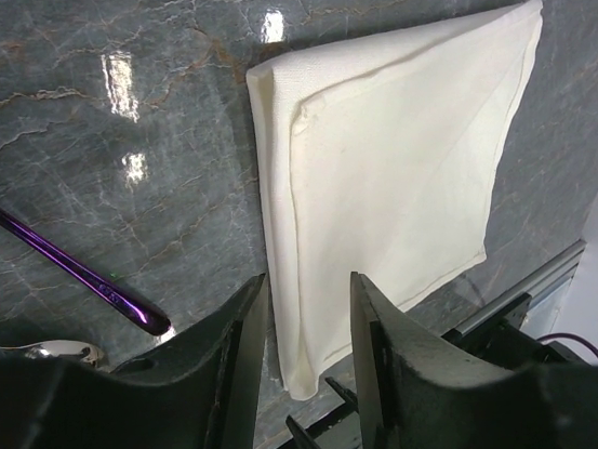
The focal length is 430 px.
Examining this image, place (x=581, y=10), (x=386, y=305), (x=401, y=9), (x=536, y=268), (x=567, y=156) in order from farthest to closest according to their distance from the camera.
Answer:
(x=536, y=268)
(x=567, y=156)
(x=581, y=10)
(x=401, y=9)
(x=386, y=305)

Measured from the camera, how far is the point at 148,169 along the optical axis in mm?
188

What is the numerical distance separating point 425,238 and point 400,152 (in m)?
0.101

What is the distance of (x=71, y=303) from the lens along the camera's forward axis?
0.627 ft

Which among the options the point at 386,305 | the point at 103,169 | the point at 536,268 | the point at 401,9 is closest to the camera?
the point at 386,305

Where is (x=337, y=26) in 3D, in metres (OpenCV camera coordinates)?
(0.020, -0.103, 0.220)

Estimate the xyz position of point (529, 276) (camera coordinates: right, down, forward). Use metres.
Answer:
(0.333, 0.075, 0.598)

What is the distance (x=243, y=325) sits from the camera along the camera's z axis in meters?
0.099

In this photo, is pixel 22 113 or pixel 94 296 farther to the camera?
pixel 94 296

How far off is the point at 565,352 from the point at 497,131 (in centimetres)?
31.3

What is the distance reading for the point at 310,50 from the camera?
0.196 metres

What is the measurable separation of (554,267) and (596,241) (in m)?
0.131

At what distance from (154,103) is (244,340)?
0.123 m

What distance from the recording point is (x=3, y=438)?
0.031 m

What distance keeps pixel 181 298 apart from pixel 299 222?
0.258 ft

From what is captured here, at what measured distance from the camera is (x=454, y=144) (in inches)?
12.76

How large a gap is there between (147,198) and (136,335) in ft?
0.248

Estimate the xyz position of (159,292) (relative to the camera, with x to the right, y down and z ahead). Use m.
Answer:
(-0.071, 0.035, 0.218)

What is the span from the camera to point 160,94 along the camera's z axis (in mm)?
179

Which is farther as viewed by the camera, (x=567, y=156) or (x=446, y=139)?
(x=567, y=156)

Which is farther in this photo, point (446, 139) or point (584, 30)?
point (584, 30)

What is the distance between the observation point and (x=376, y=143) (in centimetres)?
26.7

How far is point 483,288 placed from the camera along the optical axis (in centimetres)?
49.9
